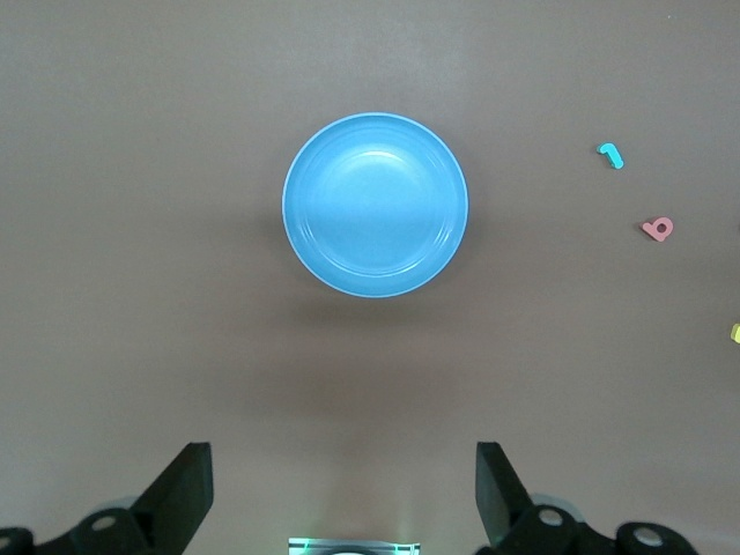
Depth to point column 583, row 353, please. Reply in plain English. In this image, the depth of point column 583, row 353 is roughly 21.9 in.
depth of point column 124, row 68
Reply in plain English. From the viewpoint of this photo, point column 124, row 68 is 17.9 in away.
So how far away from us is point column 219, row 158 in this picture? Reply in plain English. Point column 219, row 158 appears at a camera distance of 19.0 in.
